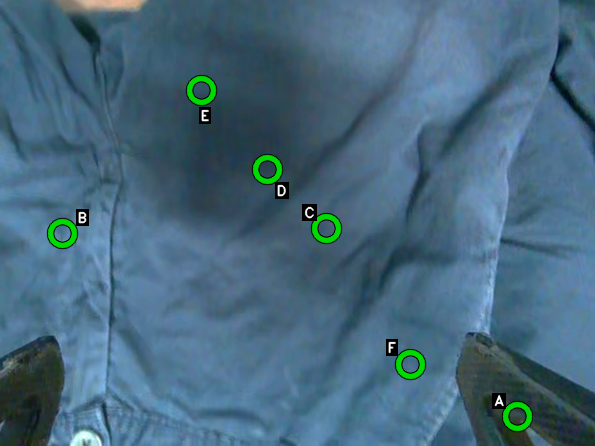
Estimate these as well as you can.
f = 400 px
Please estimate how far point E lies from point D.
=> 7.2 centimeters.
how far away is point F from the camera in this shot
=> 25.1 centimeters.
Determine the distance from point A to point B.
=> 25.4 centimeters.
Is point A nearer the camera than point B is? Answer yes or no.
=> Yes.
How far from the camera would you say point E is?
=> 27.0 centimeters.
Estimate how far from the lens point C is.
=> 26.1 centimeters.
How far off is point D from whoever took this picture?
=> 26.6 centimeters.
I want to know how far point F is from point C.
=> 9.7 centimeters.
